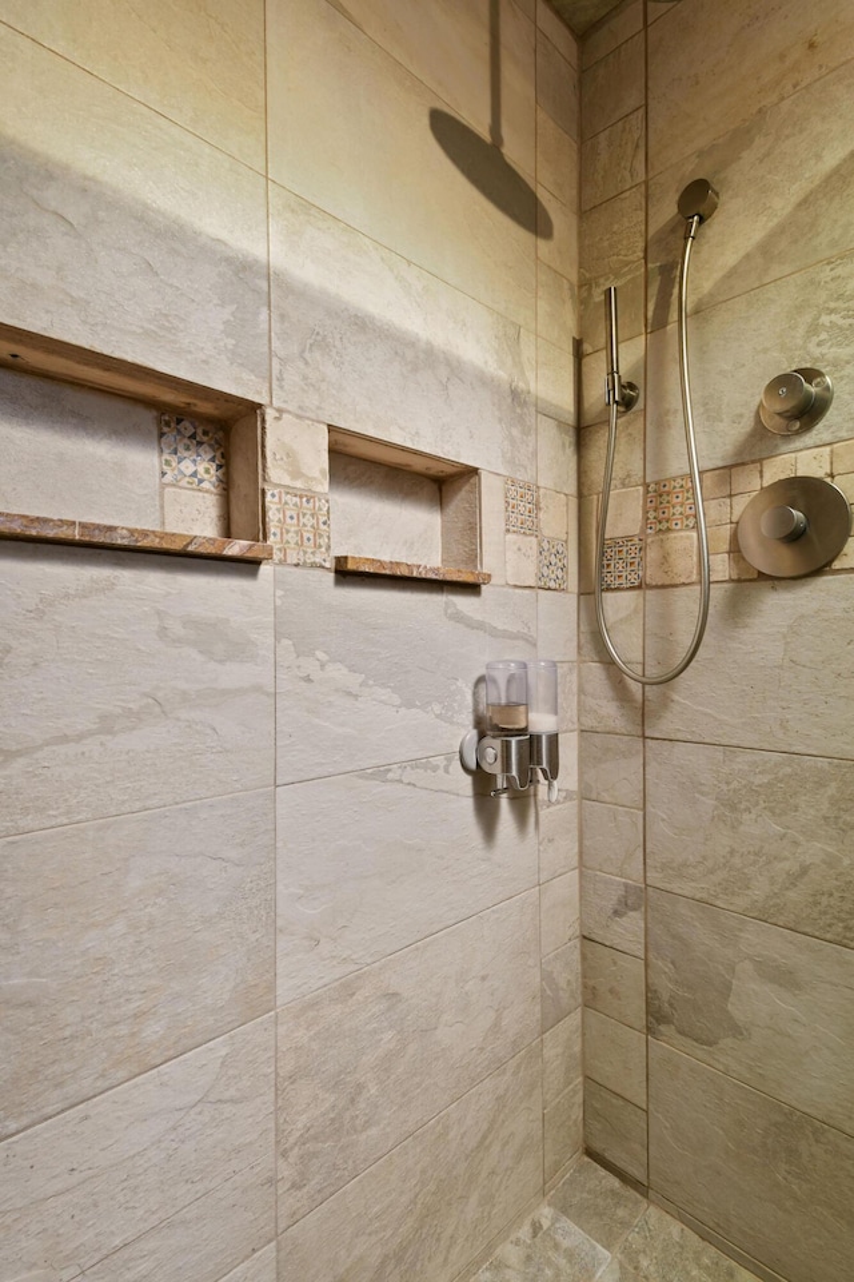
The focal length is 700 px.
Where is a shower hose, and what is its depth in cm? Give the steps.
Position in the image: (694, 480)
Edges: (646, 684), (690, 219)
Apparent size = √((690 − 646)² + (684 − 219)²) = 467 px
True size ≈ 84.1 cm
Depth = focal length × true size ÷ apparent size = 700 × 84.1 ÷ 467 = 126.1 cm
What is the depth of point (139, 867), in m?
0.889
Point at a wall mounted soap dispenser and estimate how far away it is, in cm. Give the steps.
Position in the image: (517, 727)
Edges: (505, 795), (525, 663)
Apparent size = √((525 − 505)² + (795 − 663)²) = 134 px
True size ≈ 24.4 cm
Depth = focal length × true size ÷ apparent size = 700 × 24.4 ÷ 134 = 127.5 cm
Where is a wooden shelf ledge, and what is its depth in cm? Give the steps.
Position in the image: (410, 570)
Edges: (332, 562), (490, 578)
Apparent size = √((490 − 332)² + (578 − 562)²) = 159 px
True size ≈ 25.8 cm
Depth = focal length × true size ÷ apparent size = 700 × 25.8 ÷ 159 = 113.6 cm
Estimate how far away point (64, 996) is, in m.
0.839
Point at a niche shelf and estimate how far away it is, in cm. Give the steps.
Position in the image: (402, 513)
Edges: (330, 461), (490, 576)
Apparent size = √((490 − 330)² + (576 − 461)²) = 197 px
True size ≈ 35.6 cm
Depth = focal length × true size ÷ apparent size = 700 × 35.6 ÷ 197 = 126.5 cm
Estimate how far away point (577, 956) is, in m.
1.553
